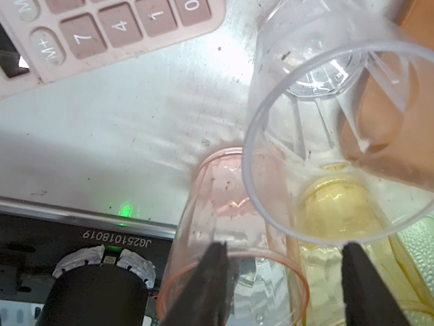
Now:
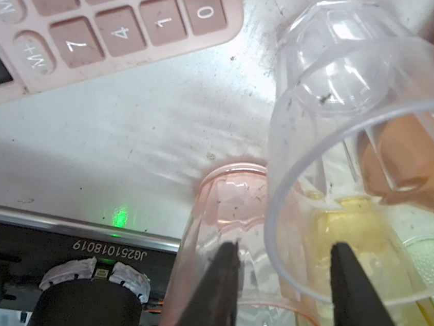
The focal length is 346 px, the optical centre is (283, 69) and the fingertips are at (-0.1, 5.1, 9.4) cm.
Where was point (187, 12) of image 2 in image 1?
[176, 5]
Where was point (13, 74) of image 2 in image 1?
[29, 66]
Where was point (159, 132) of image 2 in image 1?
[158, 121]
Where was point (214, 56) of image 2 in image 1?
[203, 47]
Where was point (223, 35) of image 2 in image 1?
[209, 25]
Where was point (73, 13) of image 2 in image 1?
[79, 10]
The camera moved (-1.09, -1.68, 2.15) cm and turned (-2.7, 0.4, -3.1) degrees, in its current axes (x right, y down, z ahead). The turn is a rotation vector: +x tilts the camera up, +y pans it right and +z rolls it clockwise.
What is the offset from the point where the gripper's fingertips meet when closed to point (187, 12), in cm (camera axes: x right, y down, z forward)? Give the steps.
Match in image 1: (176, 5)
Lens distortion: small
With the camera's turn undone = (176, 5) rotated by (2.7, -0.4, 3.1) degrees = (176, -18)
Shift in y = -18 - 12 = -30 px
Pixels from centre = -18 - 69 = -87 px
Depth = (focal length * move down - pixels from centre * move ahead) / shift = (346 * (-1.68) - (-87) * 2.15) / (-30) = (-581.28 - (-187.05)) / (-30) = -394.23 / (-30) = 13.1 cm
Right of the camera ~ -3.7 cm
Down from the camera ~ -2.0 cm
Offset = (right, down, depth) - fingertips = (-3.7, -2.0, 13.1) - (-0.1, 5.1, 9.4) = (-3.6, -7.1, 3.7) cm
Would closing now pinch that exact spot? no
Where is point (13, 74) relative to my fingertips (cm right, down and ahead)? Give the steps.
Match in image 1: (29, 66)
Lens distortion: small
With the camera's turn undone = (29, 66) rotated by (2.7, -0.4, 3.1) degrees = (26, 36)
Shift in y = 36 - 74 = -38 px
Pixels from centre = 36 - 69 = -33 px
Depth = (focal length * move down - pixels from centre * move ahead) / shift = (346 * (-1.68) - (-33) * 2.15) / (-38) = (-581.28 - (-70.95)) / (-38) = -510.33 / (-38) = 13.4 cm
Right of the camera = (x - centre x) * depth / focal length = (13 - 283) * 13.4 / 346 = -10.5 cm
Down from the camera = (y - centre y) * depth / focal length = (74 - 69) * 13.4 / 346 = 0.2 cm
Offset = (right, down, depth) - fingertips = (-10.5, 0.2, 13.4) - (-0.1, 5.1, 9.4) = (-10.4, -4.9, 4.0) cm
Would closing now pinch that exact spot? no
